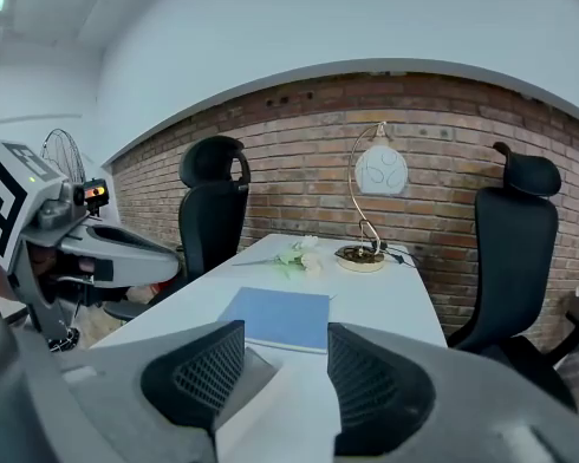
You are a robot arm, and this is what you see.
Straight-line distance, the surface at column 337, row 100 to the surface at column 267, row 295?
Estimated: 74.8 cm.

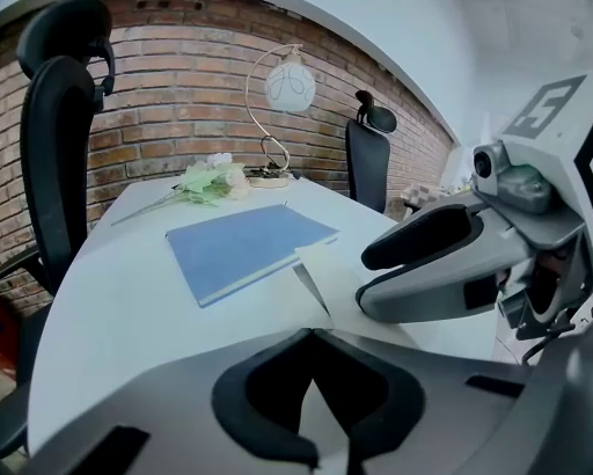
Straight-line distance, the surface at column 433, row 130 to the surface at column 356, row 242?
Estimated: 202.3 cm.

